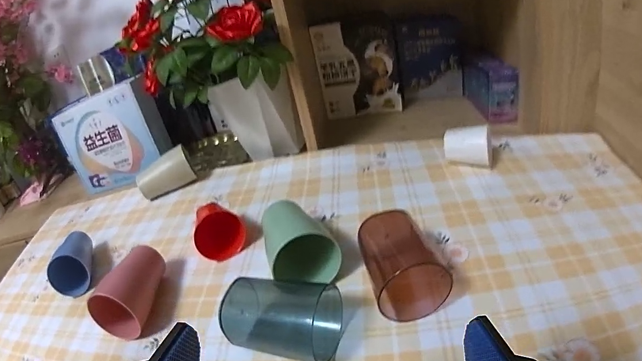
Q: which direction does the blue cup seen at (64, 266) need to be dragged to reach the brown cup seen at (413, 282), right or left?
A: right
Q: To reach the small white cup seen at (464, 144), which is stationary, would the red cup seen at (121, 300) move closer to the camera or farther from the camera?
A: farther
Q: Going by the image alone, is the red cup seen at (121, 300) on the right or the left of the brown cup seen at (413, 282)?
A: left
